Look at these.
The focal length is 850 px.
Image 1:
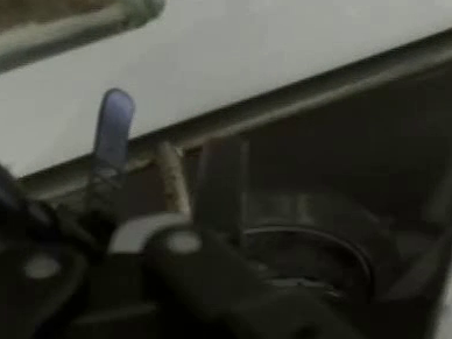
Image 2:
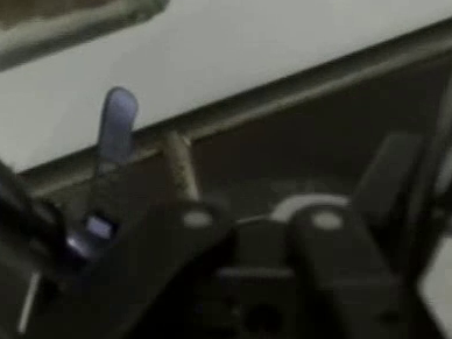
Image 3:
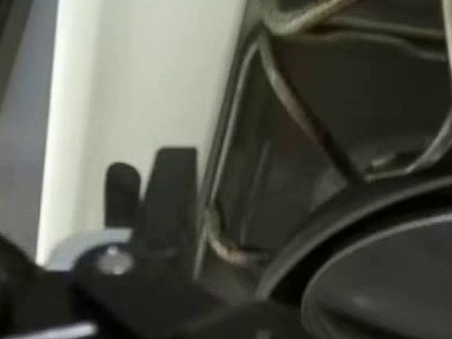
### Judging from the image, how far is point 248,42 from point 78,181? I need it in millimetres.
Estimated: 110 millimetres.

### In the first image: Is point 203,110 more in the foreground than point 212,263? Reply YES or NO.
NO.

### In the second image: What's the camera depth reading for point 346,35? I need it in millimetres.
Somewhere near 219 millimetres.

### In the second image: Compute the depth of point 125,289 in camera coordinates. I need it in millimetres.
Roughly 111 millimetres from the viewpoint.

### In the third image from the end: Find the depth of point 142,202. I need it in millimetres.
246 millimetres, roughly.

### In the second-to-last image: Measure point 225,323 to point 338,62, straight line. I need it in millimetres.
Approximately 132 millimetres.

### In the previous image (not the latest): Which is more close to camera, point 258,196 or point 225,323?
Point 225,323, by the look of it.

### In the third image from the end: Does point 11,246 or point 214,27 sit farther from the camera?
That's point 214,27.

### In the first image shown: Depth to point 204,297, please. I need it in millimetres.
Roughly 108 millimetres.

